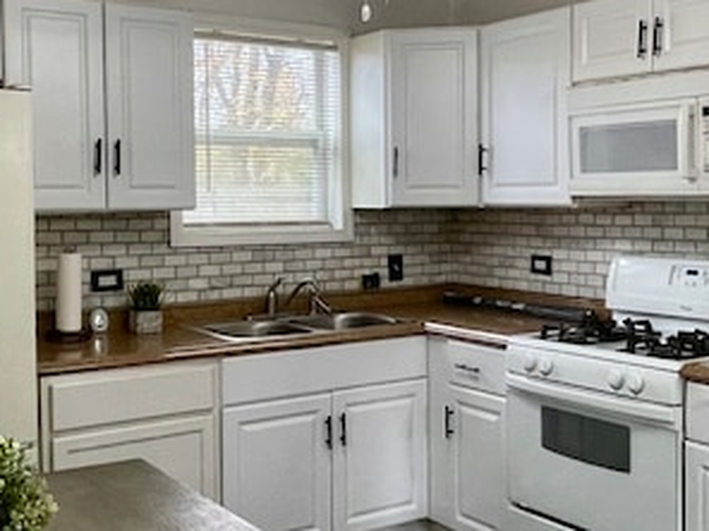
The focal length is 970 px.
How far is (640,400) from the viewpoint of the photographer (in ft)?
9.74

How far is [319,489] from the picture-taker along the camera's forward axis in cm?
369

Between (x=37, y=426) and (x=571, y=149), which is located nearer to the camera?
(x=37, y=426)

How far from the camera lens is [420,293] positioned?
4.74 meters

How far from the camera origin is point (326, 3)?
4.38m

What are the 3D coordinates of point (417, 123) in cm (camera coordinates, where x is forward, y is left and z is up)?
(418, -28, 62)

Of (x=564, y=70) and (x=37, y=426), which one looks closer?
(x=37, y=426)

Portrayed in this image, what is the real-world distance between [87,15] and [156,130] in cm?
47

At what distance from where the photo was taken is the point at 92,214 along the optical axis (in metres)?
3.83

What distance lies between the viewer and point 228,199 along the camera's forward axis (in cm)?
419

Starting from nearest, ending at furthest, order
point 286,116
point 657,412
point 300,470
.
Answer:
1. point 657,412
2. point 300,470
3. point 286,116

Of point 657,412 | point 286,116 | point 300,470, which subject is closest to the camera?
point 657,412

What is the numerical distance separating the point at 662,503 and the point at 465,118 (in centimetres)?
187

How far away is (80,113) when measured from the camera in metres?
3.48

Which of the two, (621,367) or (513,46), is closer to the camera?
(621,367)

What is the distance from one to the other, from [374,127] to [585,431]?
1.69m

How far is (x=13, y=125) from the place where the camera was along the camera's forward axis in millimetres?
2894

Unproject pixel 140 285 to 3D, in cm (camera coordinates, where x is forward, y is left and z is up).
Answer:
(386, 84, -8)

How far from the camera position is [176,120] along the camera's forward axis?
146 inches

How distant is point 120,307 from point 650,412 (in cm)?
209

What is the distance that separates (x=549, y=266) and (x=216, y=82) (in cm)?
166

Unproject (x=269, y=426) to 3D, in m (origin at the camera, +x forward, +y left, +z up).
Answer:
(3.56, 0.31, -0.59)

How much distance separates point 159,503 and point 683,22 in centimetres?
234
